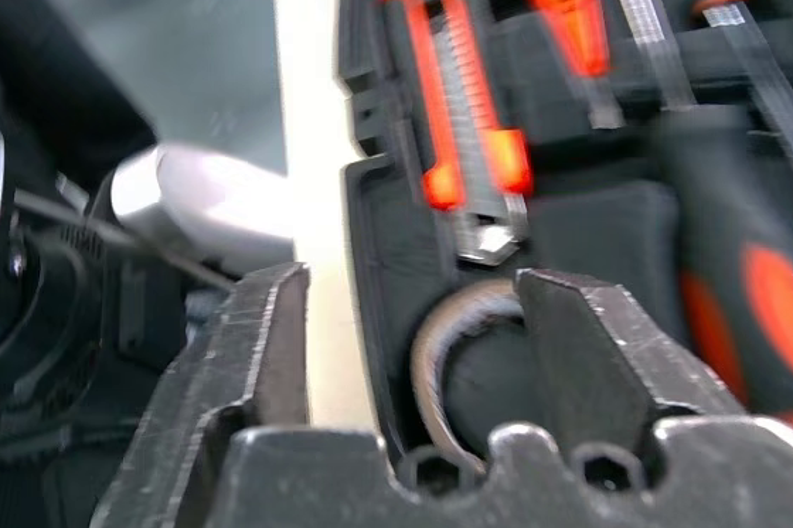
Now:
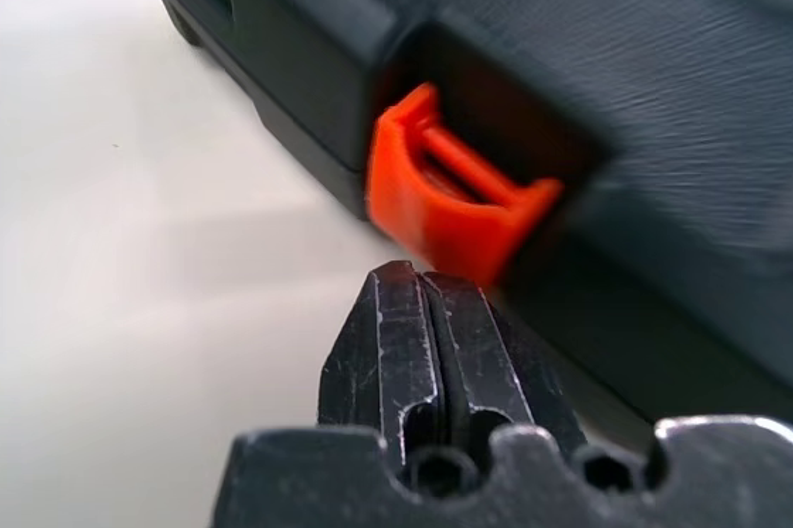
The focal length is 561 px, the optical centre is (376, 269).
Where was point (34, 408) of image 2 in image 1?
[338, 280]
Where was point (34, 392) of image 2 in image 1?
[338, 271]
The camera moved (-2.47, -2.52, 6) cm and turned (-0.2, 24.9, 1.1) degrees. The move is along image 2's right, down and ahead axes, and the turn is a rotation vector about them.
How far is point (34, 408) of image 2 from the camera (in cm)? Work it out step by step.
Match in image 1: (338, 280)
Lens distortion: small
Without the rotation = (338, 280) rotated by (0.2, -24.9, -1.1) degrees = (68, 283)
Disparity in y = 283 - 408 = -125 px
Pixels from centre = 283 - 269 = 14 px
Depth = (focal length * move down - pixels from centre * move ahead) / disparity = (561 * (-2.52) - 14 * 6) / (-125) = (-1413.72 - 84) / (-125) = -1497.72 / (-125) = 12.0 cm
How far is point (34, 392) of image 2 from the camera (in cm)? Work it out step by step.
Match in image 1: (338, 271)
Lens distortion: small
Without the rotation = (338, 271) rotated by (0.2, -24.9, -1.1) degrees = (68, 273)
Disparity in y = 273 - 392 = -119 px
Pixels from centre = 273 - 269 = 4 px
Depth = (focal length * move down - pixels from centre * move ahead) / disparity = (561 * (-2.52) - 4 * 6) / (-119) = (-1413.72 - 24) / (-119) = -1437.72 / (-119) = 12.1 cm
